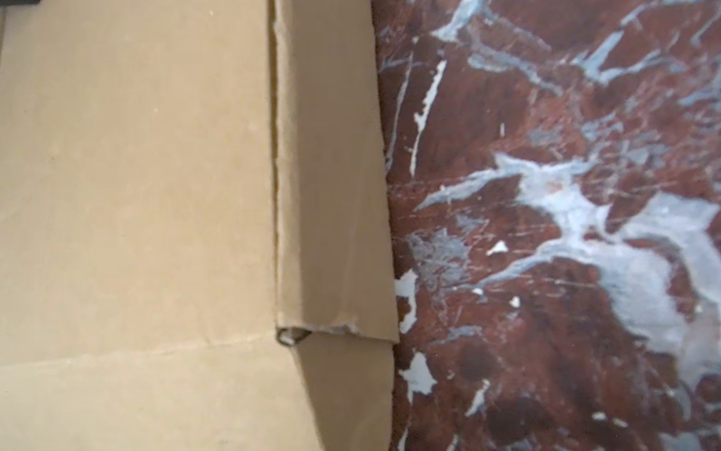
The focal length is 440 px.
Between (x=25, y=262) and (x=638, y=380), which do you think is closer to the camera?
(x=638, y=380)

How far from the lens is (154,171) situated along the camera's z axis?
0.12 m

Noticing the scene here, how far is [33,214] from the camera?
141 mm

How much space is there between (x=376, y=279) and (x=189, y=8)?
86mm

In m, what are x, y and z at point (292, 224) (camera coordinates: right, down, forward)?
(-0.015, 0.000, 0.093)

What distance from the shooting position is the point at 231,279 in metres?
0.10

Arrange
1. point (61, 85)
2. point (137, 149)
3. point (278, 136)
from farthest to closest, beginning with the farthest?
point (61, 85), point (137, 149), point (278, 136)

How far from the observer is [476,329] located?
0.12m

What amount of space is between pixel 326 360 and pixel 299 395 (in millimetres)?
10

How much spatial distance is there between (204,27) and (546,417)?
125 mm

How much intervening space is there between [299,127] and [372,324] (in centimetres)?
4.8

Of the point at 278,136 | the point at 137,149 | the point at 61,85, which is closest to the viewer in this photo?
the point at 278,136

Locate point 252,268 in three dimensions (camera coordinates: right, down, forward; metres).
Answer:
(-0.024, 0.009, 0.093)

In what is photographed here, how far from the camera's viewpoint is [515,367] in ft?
0.37

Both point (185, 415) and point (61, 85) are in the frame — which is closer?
point (185, 415)

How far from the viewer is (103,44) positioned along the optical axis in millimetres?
144

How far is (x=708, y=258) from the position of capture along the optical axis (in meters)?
0.10

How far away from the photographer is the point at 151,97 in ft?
0.41

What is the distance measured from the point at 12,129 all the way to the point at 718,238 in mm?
219

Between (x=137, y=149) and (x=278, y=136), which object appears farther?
(x=137, y=149)

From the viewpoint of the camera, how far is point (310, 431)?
8.8cm

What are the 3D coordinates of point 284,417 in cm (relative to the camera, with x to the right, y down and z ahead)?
(-1.7, 3.9, 9.0)

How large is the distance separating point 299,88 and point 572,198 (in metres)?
0.07
